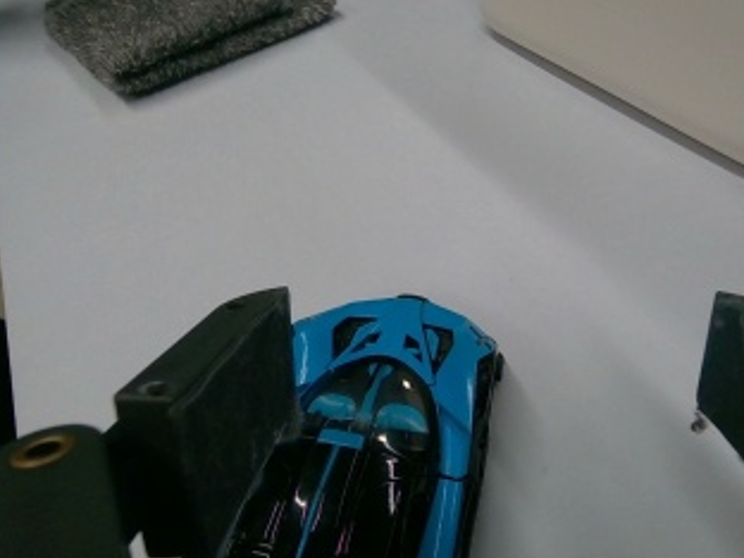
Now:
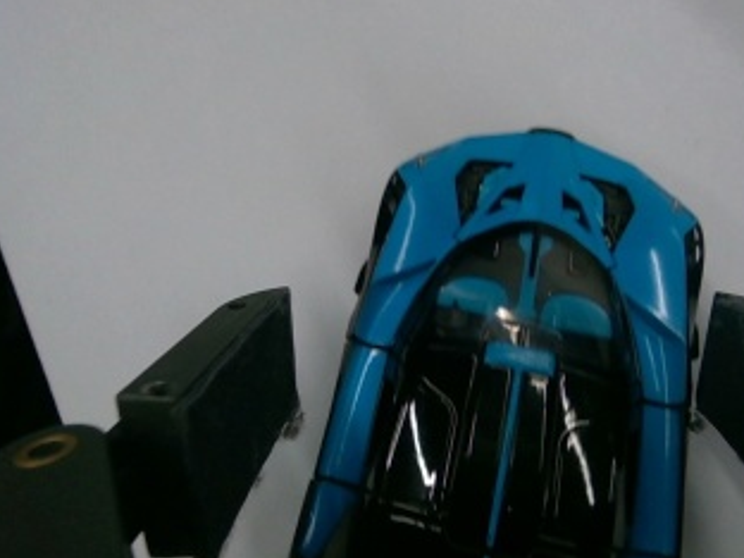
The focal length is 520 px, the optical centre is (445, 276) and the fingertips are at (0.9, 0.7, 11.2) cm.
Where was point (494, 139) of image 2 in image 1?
[369, 303]
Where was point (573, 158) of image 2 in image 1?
[420, 313]
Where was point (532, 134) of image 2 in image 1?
[397, 299]
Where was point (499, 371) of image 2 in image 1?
[324, 446]
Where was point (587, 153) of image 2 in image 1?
[432, 310]
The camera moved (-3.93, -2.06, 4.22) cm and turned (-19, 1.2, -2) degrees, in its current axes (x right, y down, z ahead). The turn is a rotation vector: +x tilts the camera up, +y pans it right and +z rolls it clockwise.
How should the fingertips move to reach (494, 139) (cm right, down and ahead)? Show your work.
In image 1: (369, 303)
Lens distortion: small
Corrected for the turn = (369, 303) rotated by (19, -1.2, 2) degrees = (357, 123)
Disparity in x = 357 - 494 = -137 px
Pixels from centre = 357 - 445 = -88 px
Depth = (focal length * move right - pixels from centre * move ahead) / disparity = (520 * (-3.93) - (-88) * 4.22) / (-137) = (-2043.6 - (-371.36)) / (-137) = -1672.24 / (-137) = 12.2 cm
Right of the camera = (x - centre x) * depth / focal length = (494 - 445) * 12.2 / 520 = 1.1 cm
Down from the camera = (y - centre y) * depth / focal length = (139 - 276) * 12.2 / 520 = -3.2 cm
From the fingertips = (right, down, depth) - fingertips = (1.1, -3.2, 12.2) - (0.9, 0.7, 11.2) = (0.2, -3.9, 1.0) cm
Would the fingertips close on that exact spot? no
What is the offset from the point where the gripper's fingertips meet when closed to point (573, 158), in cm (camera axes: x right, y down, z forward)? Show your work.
In image 1: (420, 313)
Lens distortion: small
Corrected for the turn = (420, 313) rotated by (19, -1.2, 2) degrees = (410, 136)
Disparity in x = 410 - 573 = -163 px
Pixels from centre = 410 - 445 = -35 px
Depth = (focal length * move right - pixels from centre * move ahead) / disparity = (520 * (-3.93) - (-35) * 4.22) / (-163) = (-2043.6 - (-147.7)) / (-163) = -1895.9 / (-163) = 11.6 cm
Right of the camera = (x - centre x) * depth / focal length = (573 - 445) * 11.6 / 520 = 2.9 cm
Down from the camera = (y - centre y) * depth / focal length = (158 - 276) * 11.6 / 520 = -2.6 cm
From the fingertips = (right, down, depth) - fingertips = (2.9, -2.6, 11.6) - (0.9, 0.7, 11.2) = (2.0, -3.3, 0.4) cm
Would the fingertips close on that exact spot? no
